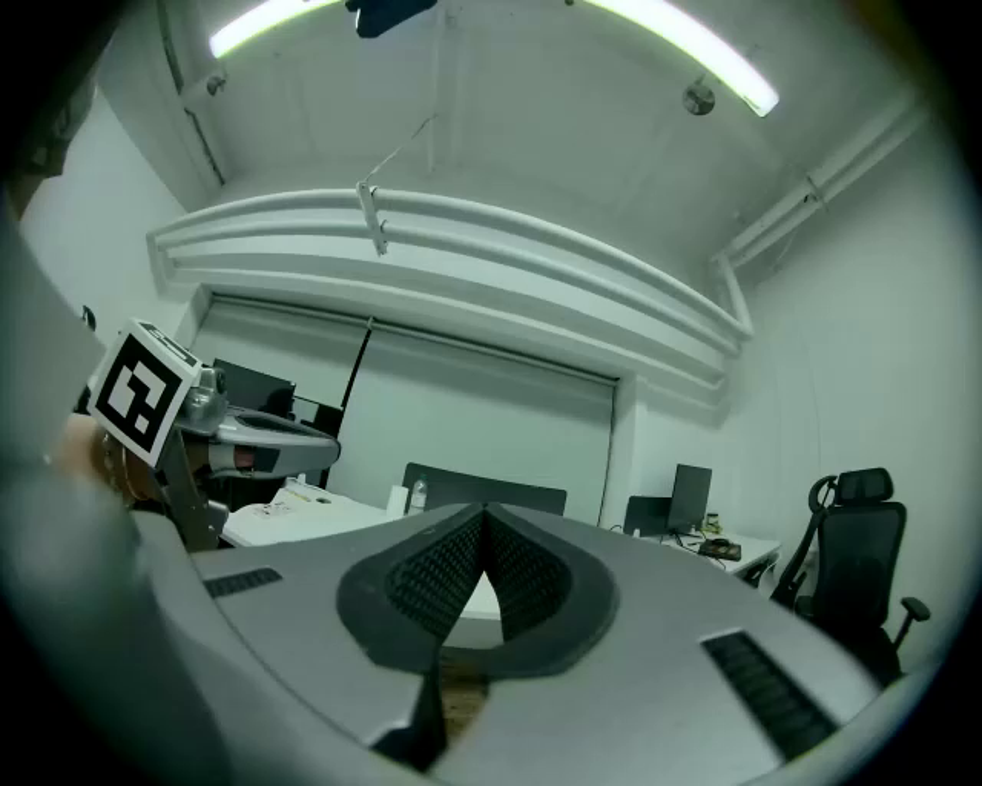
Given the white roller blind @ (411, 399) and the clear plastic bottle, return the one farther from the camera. white roller blind
